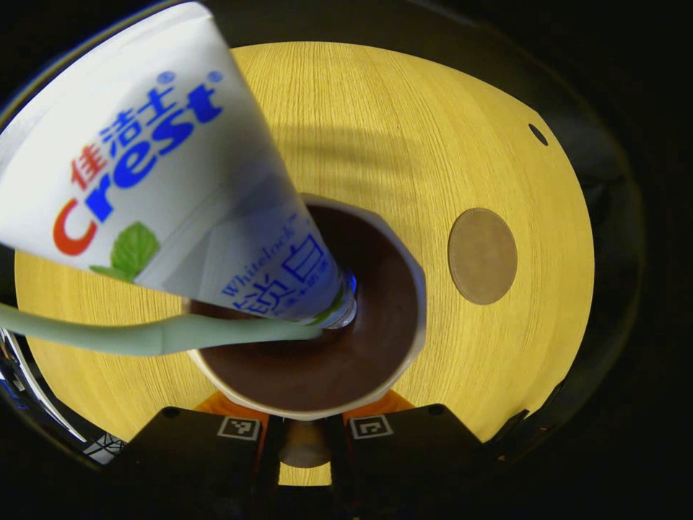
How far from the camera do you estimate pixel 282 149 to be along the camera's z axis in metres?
0.233

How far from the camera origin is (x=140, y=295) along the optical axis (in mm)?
202

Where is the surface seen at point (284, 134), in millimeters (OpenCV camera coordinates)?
(-68, -174, 235)

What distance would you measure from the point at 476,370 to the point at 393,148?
0.398 m

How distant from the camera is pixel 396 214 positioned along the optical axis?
0.262m

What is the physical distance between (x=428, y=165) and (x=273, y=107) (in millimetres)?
231

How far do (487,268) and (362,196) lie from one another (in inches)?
8.56

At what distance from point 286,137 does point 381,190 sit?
135 mm

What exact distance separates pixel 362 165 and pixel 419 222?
0.338 ft

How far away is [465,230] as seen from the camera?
0.287m

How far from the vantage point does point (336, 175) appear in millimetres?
245

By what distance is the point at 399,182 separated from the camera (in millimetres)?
268

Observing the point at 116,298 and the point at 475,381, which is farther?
the point at 475,381

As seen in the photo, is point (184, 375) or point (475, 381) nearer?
point (184, 375)

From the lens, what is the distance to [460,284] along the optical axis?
0.921 feet

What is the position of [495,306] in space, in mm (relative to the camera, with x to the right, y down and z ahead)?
(241, 80, 305)

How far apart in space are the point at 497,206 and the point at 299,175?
31.7 centimetres

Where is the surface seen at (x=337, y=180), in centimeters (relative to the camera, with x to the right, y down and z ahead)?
(-0.7, -10.1, 24.4)

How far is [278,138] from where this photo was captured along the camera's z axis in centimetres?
23.2

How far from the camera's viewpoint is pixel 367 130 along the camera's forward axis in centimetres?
26.5

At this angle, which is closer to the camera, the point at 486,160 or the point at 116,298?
the point at 116,298
